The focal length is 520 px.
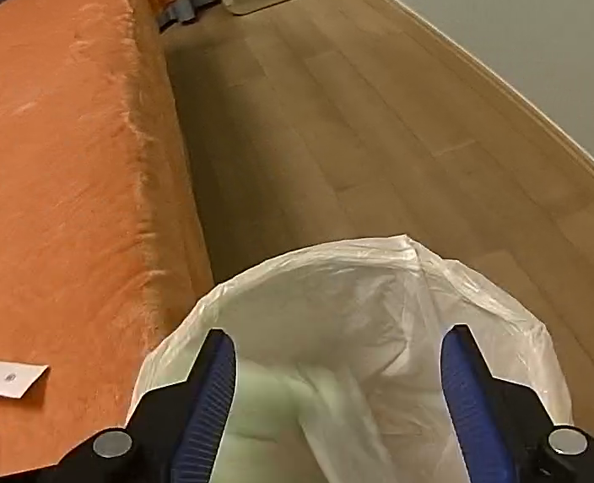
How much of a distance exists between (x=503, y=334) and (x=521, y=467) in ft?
0.841

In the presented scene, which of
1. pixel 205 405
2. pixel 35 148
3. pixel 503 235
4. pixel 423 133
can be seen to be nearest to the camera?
pixel 205 405

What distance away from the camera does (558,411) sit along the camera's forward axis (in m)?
0.260

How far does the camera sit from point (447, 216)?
104.8 cm

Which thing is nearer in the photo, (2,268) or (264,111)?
(2,268)

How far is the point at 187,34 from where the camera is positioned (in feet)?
6.178

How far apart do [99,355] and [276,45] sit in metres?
1.484

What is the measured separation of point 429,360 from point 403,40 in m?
1.362

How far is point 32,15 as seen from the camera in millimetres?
1052

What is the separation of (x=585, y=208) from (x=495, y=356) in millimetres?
811

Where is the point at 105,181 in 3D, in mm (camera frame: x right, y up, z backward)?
(-210, 63, -544)

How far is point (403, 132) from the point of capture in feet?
4.089

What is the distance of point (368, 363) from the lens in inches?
17.34

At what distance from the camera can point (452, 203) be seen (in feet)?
3.504

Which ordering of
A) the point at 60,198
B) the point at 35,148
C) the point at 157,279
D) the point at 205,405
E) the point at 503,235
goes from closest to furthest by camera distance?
the point at 205,405
the point at 157,279
the point at 60,198
the point at 35,148
the point at 503,235

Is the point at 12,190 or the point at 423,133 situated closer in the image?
the point at 12,190

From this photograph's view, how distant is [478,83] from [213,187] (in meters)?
0.730

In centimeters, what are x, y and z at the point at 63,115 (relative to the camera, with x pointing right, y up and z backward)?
(-32.7, 17.0, -66.3)

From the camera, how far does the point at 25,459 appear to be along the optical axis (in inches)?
13.20

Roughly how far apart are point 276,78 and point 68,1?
0.682 meters

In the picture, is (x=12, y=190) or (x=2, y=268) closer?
(x=2, y=268)

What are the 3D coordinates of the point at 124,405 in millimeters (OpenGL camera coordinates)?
(-128, -121, -360)

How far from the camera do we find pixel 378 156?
1.207m
